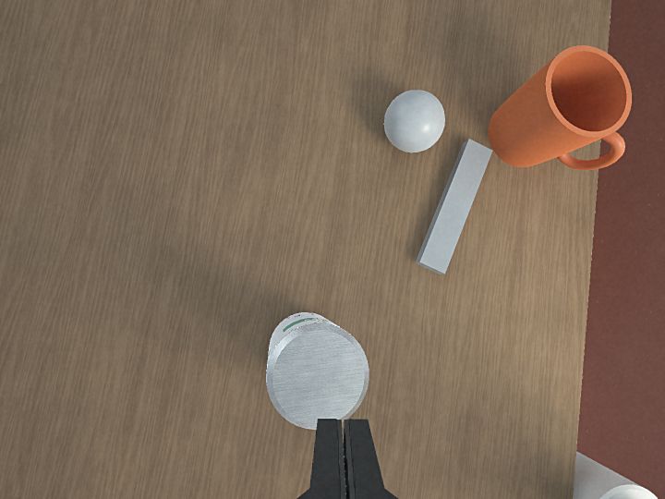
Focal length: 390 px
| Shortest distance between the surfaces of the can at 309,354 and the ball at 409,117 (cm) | 17 cm |
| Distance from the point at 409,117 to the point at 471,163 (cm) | 9 cm |
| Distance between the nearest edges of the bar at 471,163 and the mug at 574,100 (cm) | 1 cm |
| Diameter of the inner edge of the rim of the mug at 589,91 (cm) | 7 cm |
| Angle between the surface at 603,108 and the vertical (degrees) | 0 deg |
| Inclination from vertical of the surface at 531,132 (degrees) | 1 deg |
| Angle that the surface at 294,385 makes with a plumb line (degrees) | 90 deg |
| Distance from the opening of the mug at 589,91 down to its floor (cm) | 9 cm |
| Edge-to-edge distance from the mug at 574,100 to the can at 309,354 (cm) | 24 cm |
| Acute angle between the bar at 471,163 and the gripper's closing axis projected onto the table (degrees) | 68 deg |
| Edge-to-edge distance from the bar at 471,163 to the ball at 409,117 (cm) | 3 cm |
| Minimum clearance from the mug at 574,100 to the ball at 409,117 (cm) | 6 cm |
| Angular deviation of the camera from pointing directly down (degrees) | 10 deg |
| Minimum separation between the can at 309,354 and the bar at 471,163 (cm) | 10 cm |
